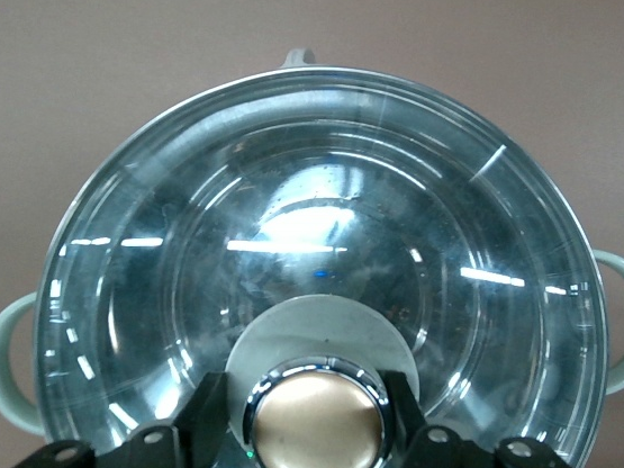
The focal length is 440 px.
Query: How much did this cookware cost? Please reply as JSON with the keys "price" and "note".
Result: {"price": null, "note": "The photo doesn't show what it cost, so I can't tell."}
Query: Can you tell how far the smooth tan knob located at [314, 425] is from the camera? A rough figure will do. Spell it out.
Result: five inches
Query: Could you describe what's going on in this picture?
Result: A round pot with a clear glass lid and pale handles sits on a plain brownish surface, seen from above. Bright reflections streak across the glass, and black gripper fingers reach in from the bottom edge around the lid's knob.
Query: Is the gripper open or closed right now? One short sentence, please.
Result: The gripper looks open, with its two black fingers spread apart on either side of the knob.
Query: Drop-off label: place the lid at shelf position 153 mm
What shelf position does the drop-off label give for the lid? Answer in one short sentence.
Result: The label gives shelf position 153 mm.
